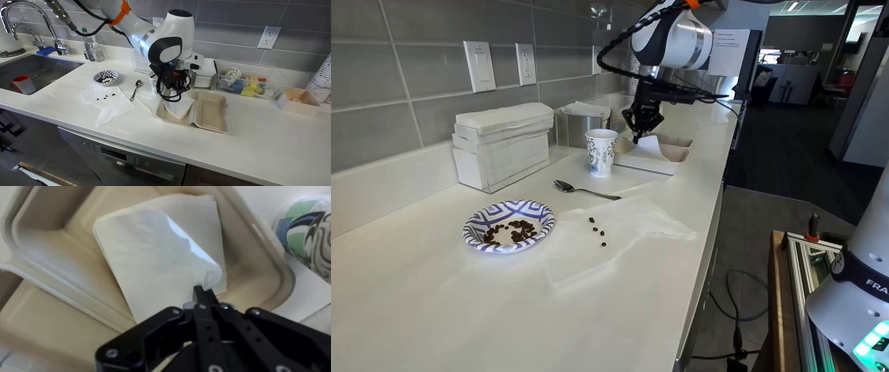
Prompt: So how far away from us is the point at (15, 255) in this picture? Give it in m. Reply in plain English.
Response: The point at (15, 255) has a depth from the camera of 0.154m.

Prompt: How far does the camera sit from the point at (95, 343)? Give it in m. Reply in plain English.
Response: Relative to the camera, the point at (95, 343) sits at a depth of 0.258m.

Prompt: Which object has the greater depth, the point at (146, 286) or the point at (73, 328)? Reply in plain English.
Response: Between the point at (146, 286) and the point at (73, 328), the greater distance from the camera belongs to the point at (73, 328).

Prompt: how far is it the point at (73, 328) to the point at (275, 251)
Give it in m. Reply in plain English.
Response: The Euclidean distance from the point at (73, 328) to the point at (275, 251) measures 0.244m.

Prompt: depth of the thin white sheet at pixel (152, 253)
Give it in m. Reply in plain English.
Response: Looking through the camera, the thin white sheet at pixel (152, 253) is about 0.181m away.

